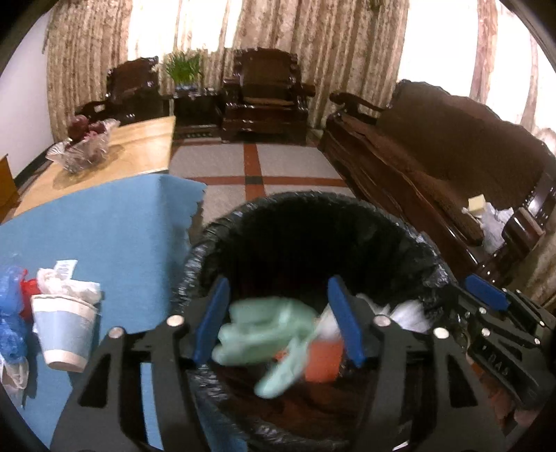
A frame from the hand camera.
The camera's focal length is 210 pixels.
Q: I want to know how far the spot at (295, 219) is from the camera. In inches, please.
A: 12 in
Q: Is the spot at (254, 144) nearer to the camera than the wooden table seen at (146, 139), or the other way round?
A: The wooden table seen at (146, 139)
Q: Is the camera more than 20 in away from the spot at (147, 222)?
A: No
